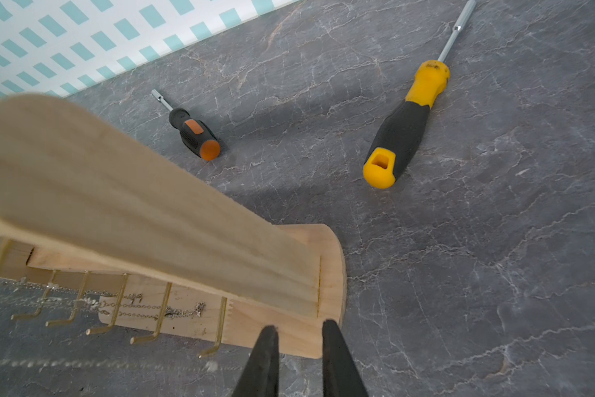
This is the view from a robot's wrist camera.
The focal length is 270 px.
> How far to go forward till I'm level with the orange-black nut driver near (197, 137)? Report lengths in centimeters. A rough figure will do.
23 cm.
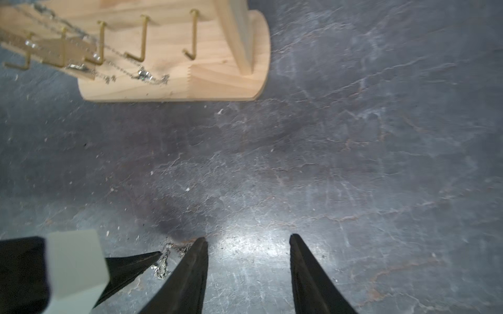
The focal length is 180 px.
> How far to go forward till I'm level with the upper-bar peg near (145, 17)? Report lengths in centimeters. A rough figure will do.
10 cm.
